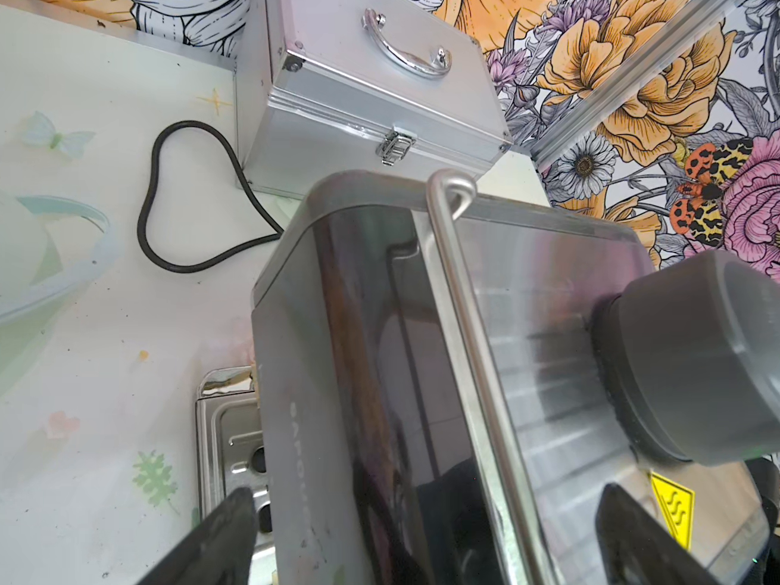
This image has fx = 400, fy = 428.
The separation between the fingertips and the round knob measures 4 inches.
